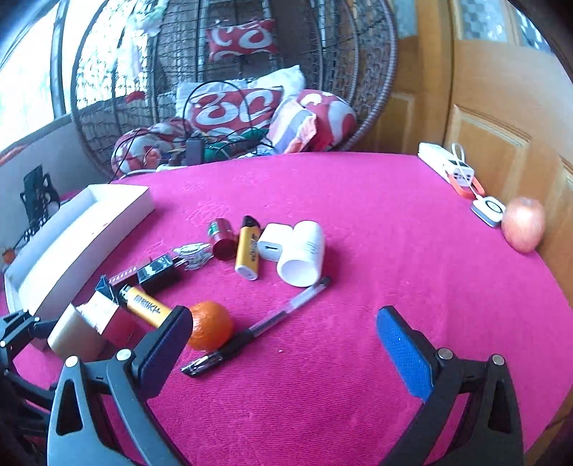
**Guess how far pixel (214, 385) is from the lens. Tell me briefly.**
About 131 millimetres.

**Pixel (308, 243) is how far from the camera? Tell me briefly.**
Estimated at 187 millimetres.

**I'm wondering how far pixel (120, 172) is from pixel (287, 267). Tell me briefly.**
Straight line: 548 millimetres.

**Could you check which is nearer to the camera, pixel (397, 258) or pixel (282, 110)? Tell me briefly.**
Pixel (397, 258) is closer to the camera.

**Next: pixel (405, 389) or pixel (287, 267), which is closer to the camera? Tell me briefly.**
The closer one is pixel (405, 389).

